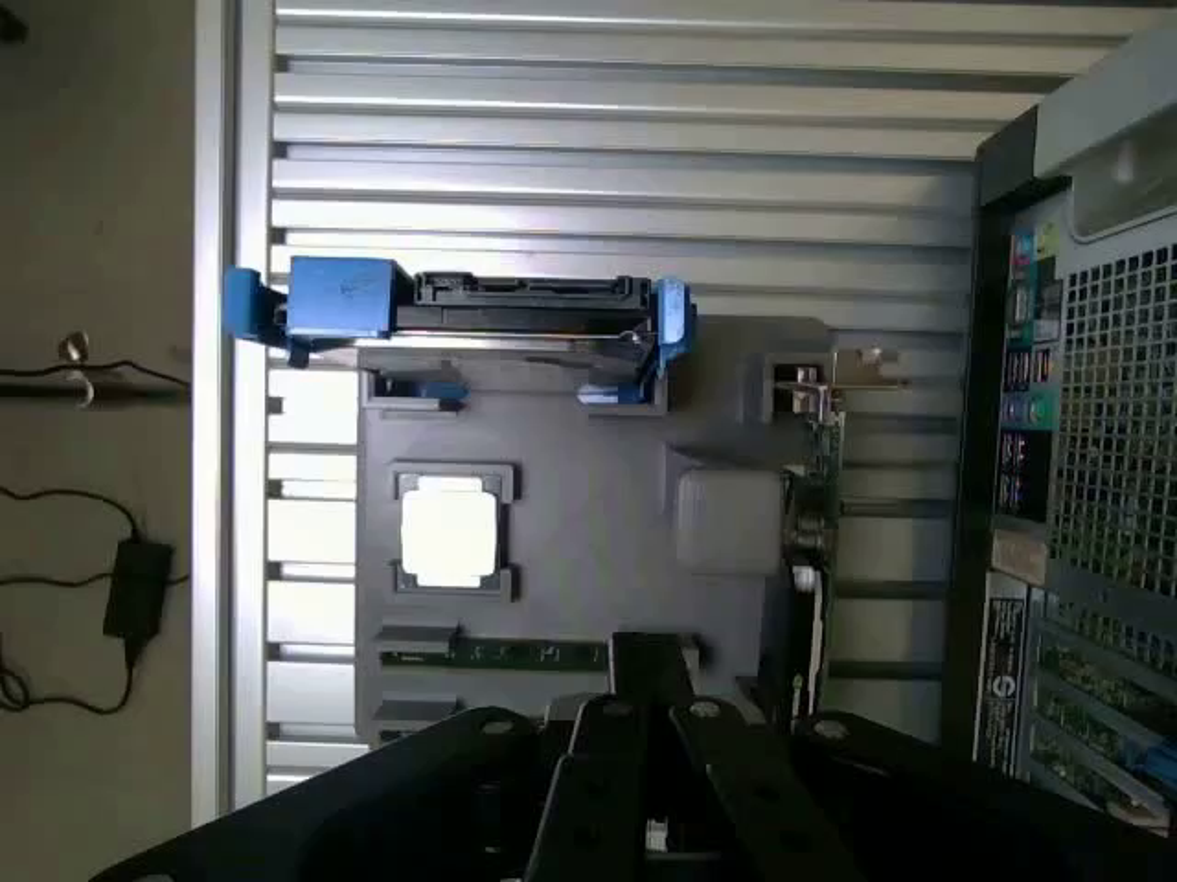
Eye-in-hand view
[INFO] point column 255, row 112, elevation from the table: 0 millimeters
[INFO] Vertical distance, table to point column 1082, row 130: 85 millimeters
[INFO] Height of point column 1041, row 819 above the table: 262 millimeters
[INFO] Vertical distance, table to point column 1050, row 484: 57 millimeters
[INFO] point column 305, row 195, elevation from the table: 0 millimeters
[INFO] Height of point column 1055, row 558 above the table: 64 millimeters
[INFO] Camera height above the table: 343 millimeters
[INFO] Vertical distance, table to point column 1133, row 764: 87 millimeters
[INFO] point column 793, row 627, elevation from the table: 79 millimeters
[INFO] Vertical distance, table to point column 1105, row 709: 72 millimeters
